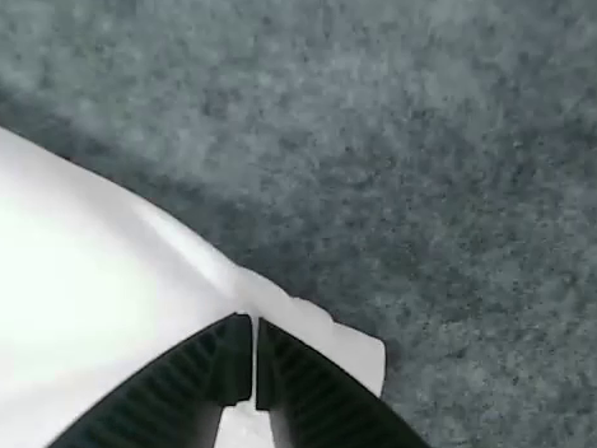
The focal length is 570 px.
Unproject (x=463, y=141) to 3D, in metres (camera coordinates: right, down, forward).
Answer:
(0.038, -0.019, 0.132)

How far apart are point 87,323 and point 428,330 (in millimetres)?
82

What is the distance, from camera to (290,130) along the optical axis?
129mm

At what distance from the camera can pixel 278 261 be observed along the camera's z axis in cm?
13.7

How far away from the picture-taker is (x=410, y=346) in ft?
0.474

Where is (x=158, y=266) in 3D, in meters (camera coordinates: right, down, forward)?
(-0.031, 0.009, 0.126)

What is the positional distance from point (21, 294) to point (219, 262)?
44 mm

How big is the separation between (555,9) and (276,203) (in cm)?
7.3

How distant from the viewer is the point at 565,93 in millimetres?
130

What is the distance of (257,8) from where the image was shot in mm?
122

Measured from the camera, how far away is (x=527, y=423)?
0.152 metres

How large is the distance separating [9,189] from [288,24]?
6.8cm

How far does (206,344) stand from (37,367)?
0.045m

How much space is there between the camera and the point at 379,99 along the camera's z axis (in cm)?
12.8

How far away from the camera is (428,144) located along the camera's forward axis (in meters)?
0.131

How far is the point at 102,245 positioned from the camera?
0.124 meters

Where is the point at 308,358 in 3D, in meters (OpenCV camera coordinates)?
(0.002, 0.027, 0.115)
